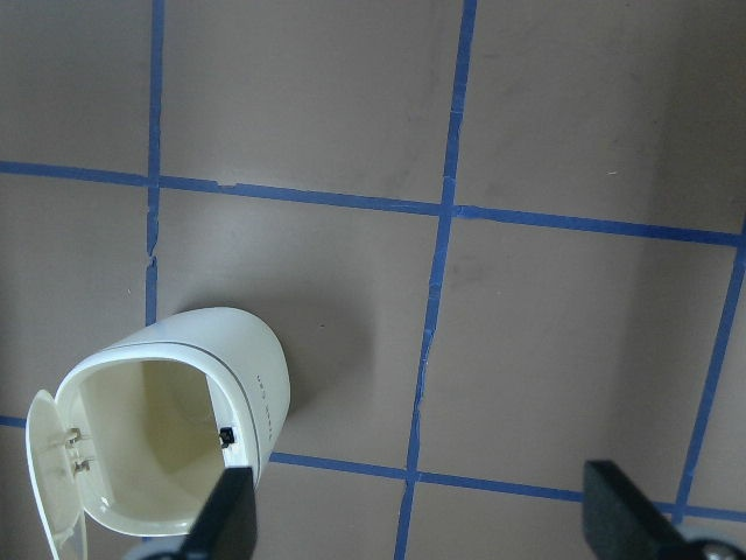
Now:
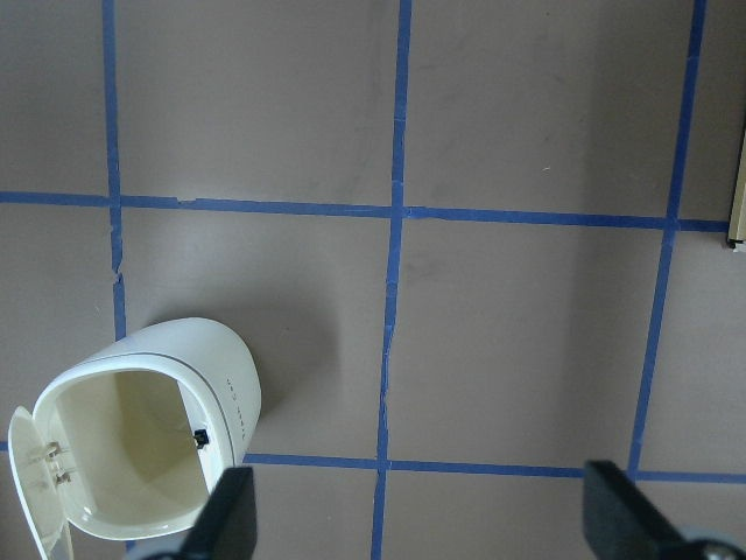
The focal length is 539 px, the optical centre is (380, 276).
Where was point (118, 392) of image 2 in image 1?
[144, 381]
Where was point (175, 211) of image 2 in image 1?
[214, 195]
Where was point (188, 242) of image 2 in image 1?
[225, 228]
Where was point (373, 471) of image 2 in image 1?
[401, 482]
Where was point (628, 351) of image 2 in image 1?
[687, 376]
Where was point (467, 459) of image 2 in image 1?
[503, 477]
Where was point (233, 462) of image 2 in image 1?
[258, 462]
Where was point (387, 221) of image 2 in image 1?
[435, 219]
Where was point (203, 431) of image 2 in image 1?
[229, 429]
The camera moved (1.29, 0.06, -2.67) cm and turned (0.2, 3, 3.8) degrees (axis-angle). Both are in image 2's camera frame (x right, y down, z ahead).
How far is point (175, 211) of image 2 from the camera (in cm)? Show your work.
Same point in image 1: (214, 195)
Lens distortion: small
Corrected for the turn = (214, 195) rotated by (-0.2, -3, -3.8) degrees = (178, 208)
Parallax in x = 178 - 175 = 3 px, too small to triangulate
Depth ≈ 46.7 cm
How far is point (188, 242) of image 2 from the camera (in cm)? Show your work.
Same point in image 1: (225, 228)
Lens distortion: small
Corrected for the turn = (225, 228) rotated by (-0.2, -3, -3.8) degrees = (191, 241)
Parallax in x = 191 - 188 = 3 px, too small to triangulate
Depth ≈ 47.2 cm
